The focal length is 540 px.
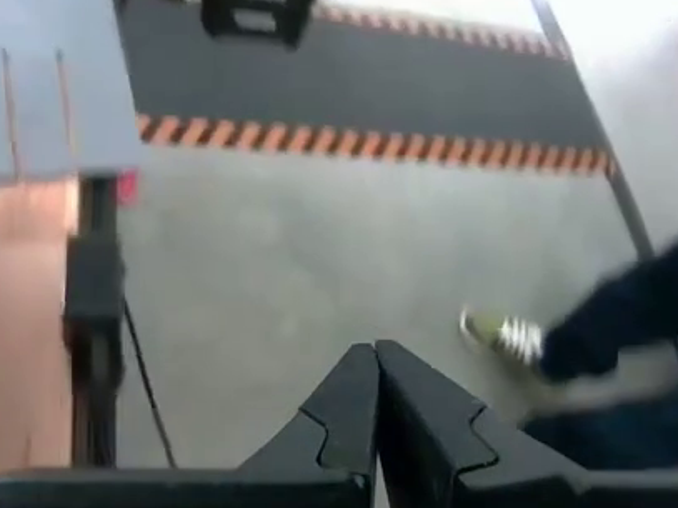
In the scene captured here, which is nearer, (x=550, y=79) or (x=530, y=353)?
(x=530, y=353)

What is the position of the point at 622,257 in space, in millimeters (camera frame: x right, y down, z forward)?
(787, 10, 1509)

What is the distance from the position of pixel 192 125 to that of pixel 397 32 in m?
0.720

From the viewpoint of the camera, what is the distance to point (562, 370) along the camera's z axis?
1.137 m

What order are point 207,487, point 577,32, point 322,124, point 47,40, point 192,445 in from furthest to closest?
point 577,32 → point 322,124 → point 192,445 → point 47,40 → point 207,487

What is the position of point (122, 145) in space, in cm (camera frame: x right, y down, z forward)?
(-13.5, -6.7, 33.6)

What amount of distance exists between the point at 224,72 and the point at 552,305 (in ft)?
3.292

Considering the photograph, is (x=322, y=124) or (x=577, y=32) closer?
(x=322, y=124)

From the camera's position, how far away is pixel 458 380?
1183 mm

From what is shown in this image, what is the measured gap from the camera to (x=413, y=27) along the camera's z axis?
5.434 feet

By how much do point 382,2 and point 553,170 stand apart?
0.721 metres

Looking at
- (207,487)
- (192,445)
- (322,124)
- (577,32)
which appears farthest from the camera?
(577,32)

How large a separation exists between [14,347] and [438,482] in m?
0.270

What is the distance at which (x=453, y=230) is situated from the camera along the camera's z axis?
1361 mm

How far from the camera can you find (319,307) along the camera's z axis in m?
1.162

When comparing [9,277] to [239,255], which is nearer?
[9,277]

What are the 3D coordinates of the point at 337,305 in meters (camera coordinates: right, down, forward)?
(-0.004, 0.113, 1.176)

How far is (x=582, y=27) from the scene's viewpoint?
194.3cm

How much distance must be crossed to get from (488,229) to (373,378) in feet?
4.497

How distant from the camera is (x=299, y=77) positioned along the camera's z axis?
4.651 feet

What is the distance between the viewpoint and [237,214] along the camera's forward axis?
1201 millimetres

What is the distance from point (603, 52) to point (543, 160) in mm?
646

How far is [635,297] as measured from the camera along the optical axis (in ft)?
3.018
